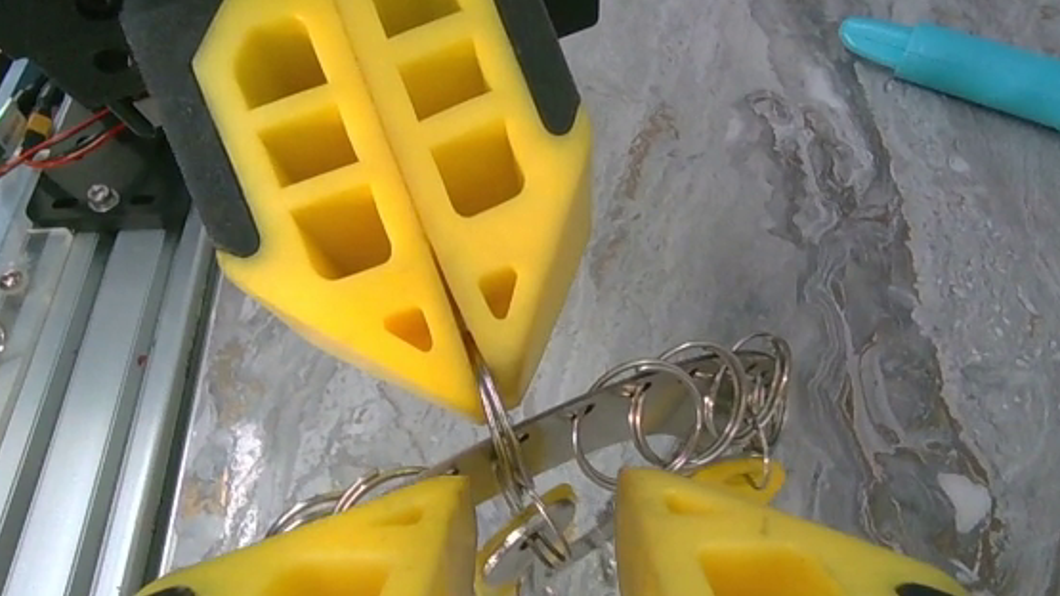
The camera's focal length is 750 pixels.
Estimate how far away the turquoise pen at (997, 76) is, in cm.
38.1
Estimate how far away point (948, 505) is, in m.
0.28
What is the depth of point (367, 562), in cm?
7.1
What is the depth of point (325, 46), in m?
0.10
